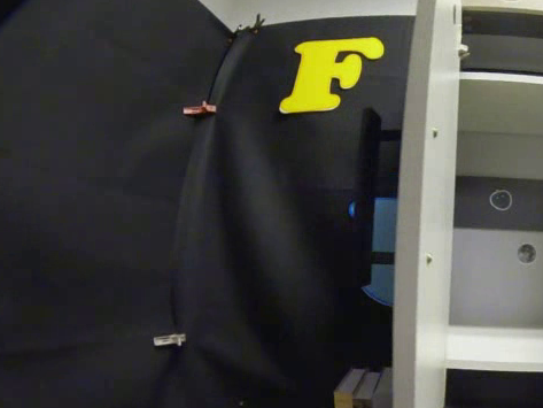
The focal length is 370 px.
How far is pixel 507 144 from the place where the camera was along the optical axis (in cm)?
63.2

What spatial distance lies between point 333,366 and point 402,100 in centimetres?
86.3

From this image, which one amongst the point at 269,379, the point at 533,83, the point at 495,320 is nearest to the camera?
the point at 533,83

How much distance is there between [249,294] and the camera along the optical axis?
0.989 m

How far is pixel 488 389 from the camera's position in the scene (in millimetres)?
524

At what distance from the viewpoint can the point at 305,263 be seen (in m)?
0.958

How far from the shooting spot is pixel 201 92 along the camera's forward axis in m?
1.139

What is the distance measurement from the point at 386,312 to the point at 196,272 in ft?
1.740

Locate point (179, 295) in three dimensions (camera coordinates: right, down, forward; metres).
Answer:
(-0.268, 0.259, 0.975)

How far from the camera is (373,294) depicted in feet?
2.826

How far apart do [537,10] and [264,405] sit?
3.960 ft

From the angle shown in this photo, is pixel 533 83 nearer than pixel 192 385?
Yes

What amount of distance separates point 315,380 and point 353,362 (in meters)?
0.128

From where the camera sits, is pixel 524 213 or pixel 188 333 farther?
pixel 188 333

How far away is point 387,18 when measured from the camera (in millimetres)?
1103

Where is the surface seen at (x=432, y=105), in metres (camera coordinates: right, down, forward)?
(0.101, -0.081, 0.229)

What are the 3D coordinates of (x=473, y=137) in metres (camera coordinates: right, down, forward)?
(0.397, -0.174, 0.671)

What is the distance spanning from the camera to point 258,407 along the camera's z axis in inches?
36.01

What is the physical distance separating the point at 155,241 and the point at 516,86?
0.890m

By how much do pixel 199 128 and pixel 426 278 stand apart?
3.341 ft

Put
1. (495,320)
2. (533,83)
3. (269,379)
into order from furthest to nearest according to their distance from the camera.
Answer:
(269,379), (495,320), (533,83)

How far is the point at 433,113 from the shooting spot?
0.234 metres
